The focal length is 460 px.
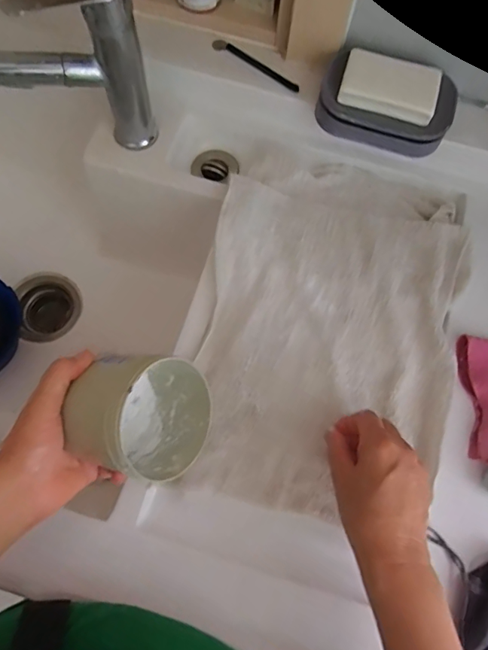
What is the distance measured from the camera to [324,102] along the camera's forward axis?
1.656 feet

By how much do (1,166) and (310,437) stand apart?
721 millimetres

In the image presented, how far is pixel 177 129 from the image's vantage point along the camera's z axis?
57.0cm

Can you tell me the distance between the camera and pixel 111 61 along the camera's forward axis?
451 millimetres

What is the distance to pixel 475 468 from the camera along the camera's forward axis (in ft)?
1.458

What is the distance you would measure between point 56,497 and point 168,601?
0.144m

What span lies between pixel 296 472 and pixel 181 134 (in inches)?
17.04

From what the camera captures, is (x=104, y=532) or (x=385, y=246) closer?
(x=104, y=532)

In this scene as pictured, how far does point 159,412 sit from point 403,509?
0.219 meters

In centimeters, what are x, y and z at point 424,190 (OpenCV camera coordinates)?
(22.6, -16.8, 57.7)

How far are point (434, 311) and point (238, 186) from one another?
25.6cm

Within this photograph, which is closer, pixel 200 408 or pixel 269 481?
pixel 200 408

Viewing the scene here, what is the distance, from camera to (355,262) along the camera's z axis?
1.699ft

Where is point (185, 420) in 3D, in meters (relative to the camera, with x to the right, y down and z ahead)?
(-0.051, 0.083, 0.399)

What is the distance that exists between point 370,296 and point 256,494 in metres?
0.241

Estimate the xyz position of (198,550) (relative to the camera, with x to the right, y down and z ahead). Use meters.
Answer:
(-0.041, 0.203, 0.414)

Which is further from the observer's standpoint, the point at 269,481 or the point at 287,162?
the point at 287,162

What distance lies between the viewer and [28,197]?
0.865 meters

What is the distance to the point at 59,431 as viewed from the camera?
348 millimetres

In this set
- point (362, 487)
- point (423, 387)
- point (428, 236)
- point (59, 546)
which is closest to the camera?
point (362, 487)

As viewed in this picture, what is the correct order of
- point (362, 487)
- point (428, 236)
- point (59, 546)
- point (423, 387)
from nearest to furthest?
point (362, 487), point (59, 546), point (423, 387), point (428, 236)

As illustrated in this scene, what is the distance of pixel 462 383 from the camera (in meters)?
0.470

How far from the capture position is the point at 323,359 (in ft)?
1.565
